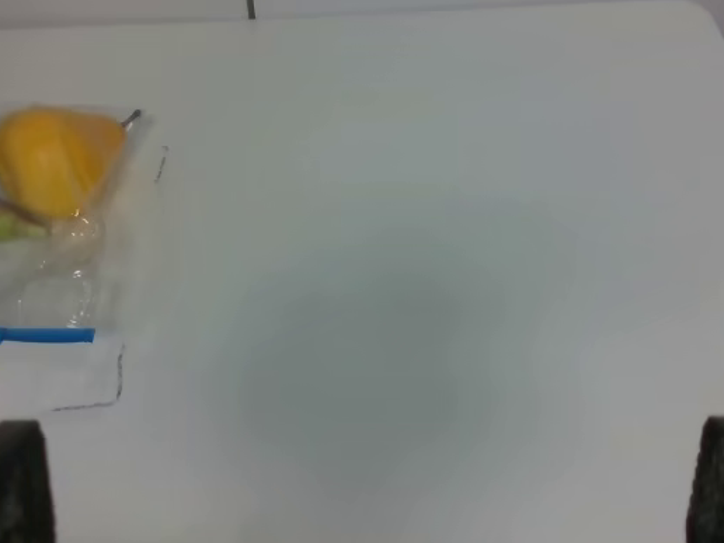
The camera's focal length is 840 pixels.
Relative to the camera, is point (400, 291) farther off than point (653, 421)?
yes

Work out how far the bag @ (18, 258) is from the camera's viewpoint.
around 52.8 cm

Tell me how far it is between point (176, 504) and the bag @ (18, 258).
around 20.9 cm

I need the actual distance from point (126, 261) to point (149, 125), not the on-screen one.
around 13.8 cm

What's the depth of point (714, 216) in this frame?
around 52.6 cm

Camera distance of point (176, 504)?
around 41.1 cm

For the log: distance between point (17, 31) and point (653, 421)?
around 59.2 cm

